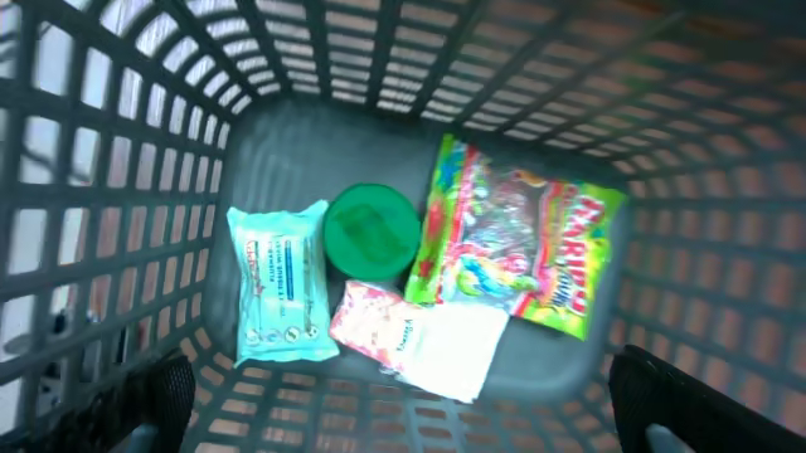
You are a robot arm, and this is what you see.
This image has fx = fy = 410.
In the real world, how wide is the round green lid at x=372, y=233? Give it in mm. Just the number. 65
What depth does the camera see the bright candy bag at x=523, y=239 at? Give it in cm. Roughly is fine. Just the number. 33
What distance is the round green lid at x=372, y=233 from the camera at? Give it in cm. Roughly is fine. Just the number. 28
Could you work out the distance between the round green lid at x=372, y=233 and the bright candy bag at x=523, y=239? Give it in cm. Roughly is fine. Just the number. 13
